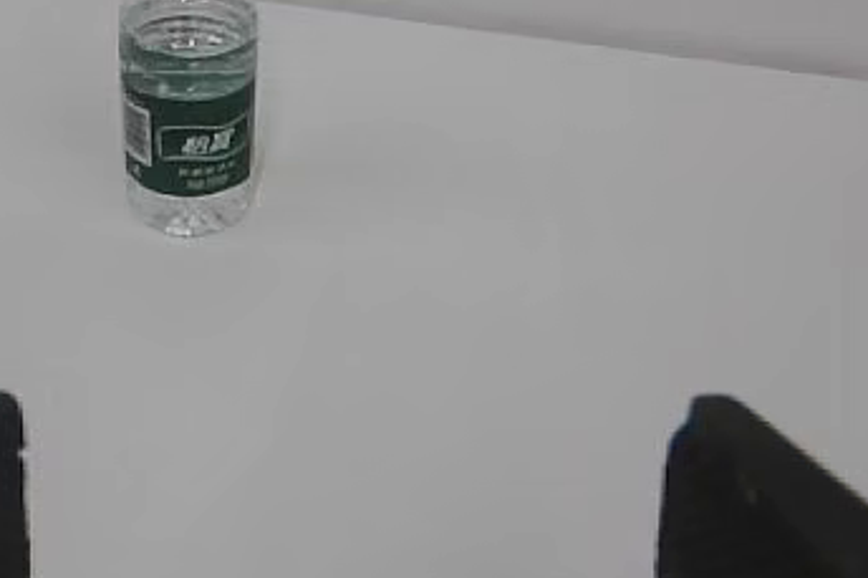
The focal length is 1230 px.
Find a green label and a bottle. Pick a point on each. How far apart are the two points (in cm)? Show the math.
Green label: at (185, 145), depth ≈ 54.0 cm
Bottle: at (185, 11), depth ≈ 51.3 cm
Difference across the image ≈ 5.5 cm
Depth difference = 54.0 − 51.3 = 2.7 cm
Distance = √(difference across the image² + depth difference²) = √(5.5² + 2.7²) = 6.1 cm
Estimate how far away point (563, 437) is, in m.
0.501
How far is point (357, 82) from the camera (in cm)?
69.2
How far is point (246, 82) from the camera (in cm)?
53.7
